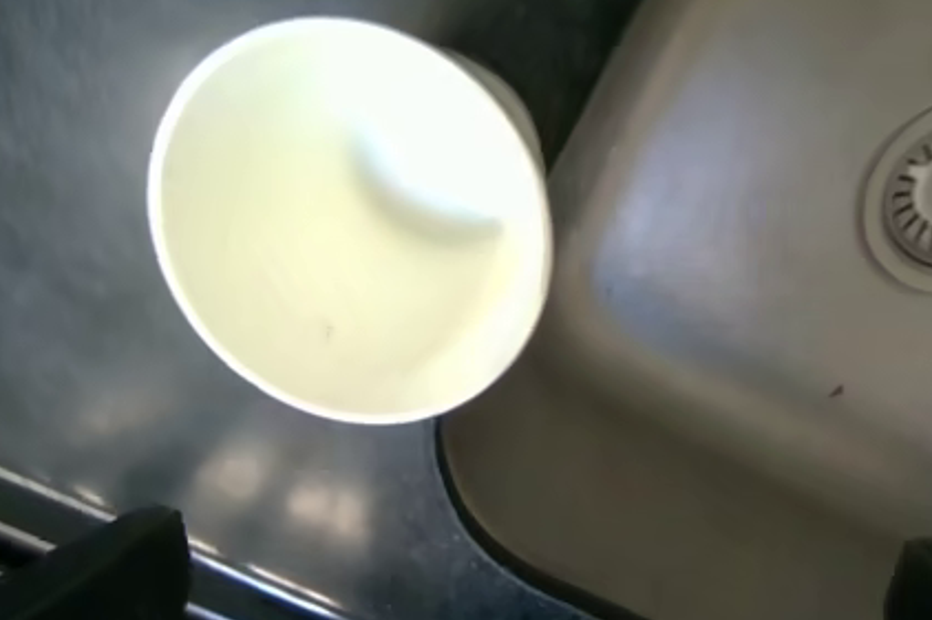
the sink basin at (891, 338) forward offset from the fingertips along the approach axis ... 19 cm
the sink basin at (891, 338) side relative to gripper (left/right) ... right
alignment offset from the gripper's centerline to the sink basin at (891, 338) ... right 14 cm and down 7 cm
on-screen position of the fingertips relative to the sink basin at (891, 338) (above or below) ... below
